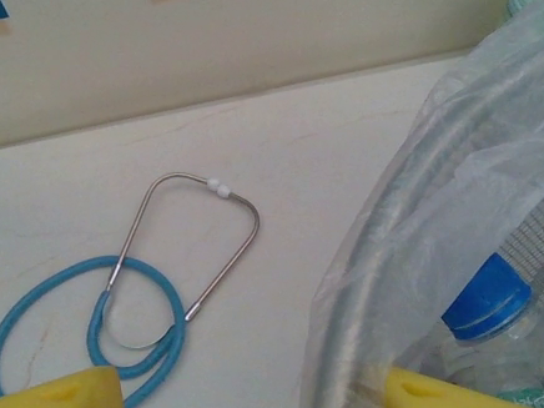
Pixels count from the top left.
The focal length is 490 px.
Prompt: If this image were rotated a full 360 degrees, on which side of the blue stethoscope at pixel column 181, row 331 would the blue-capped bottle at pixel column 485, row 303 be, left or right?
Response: Right.

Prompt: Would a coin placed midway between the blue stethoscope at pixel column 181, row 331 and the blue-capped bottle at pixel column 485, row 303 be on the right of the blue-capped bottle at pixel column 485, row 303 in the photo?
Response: No.

